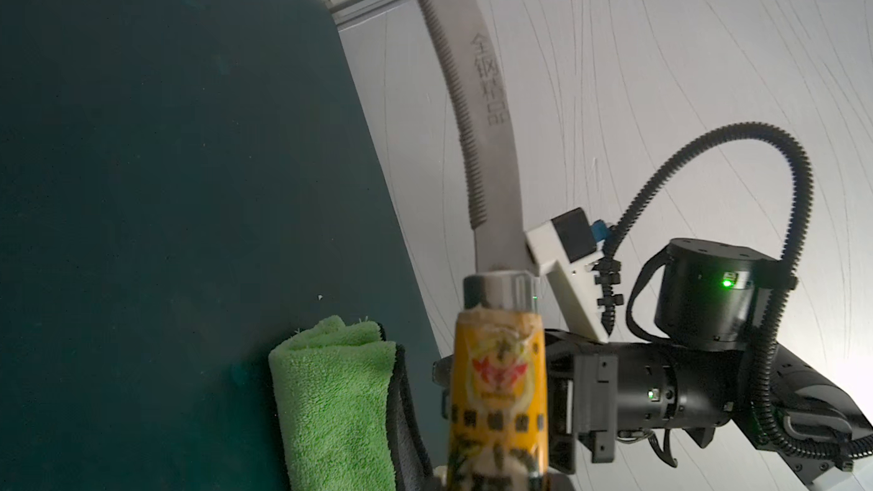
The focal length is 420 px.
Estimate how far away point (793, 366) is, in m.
0.308
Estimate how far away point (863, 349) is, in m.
0.637
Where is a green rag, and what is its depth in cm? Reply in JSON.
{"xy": [331, 365], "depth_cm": 25.6}
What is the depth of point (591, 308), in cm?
27.8
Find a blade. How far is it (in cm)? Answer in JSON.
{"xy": [476, 90], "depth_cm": 7.7}
